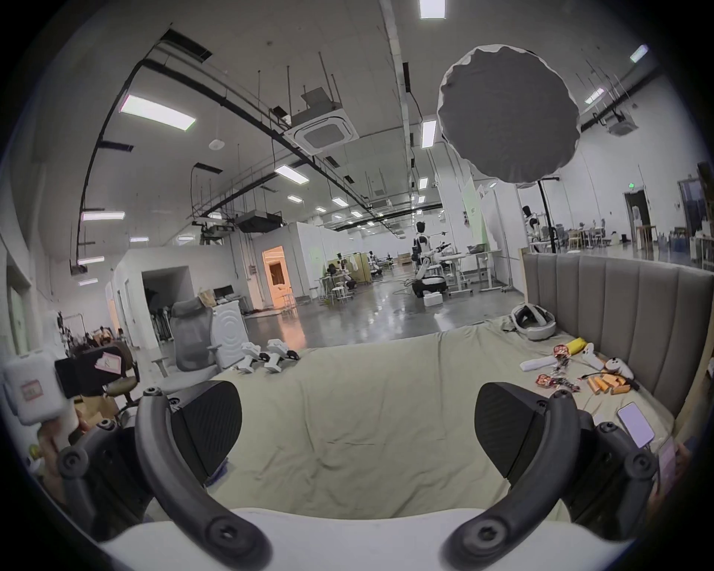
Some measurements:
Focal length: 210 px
Find the distance between pixel (484,164) and the camera. Give it in metres.
~0.97 metres

Which is the far one, pixel (485,197) or pixel (247,125)?
Pixel (247,125)

how far away is pixel (264,270) from the camera in this shot
Give it in metres.
~7.58 metres

Please report the distance between the lens and pixel (367,421). Give it in metres.
~0.58 metres

Say whether pixel (443,334) is located less than 2 metres from the camera that shot this.
Yes

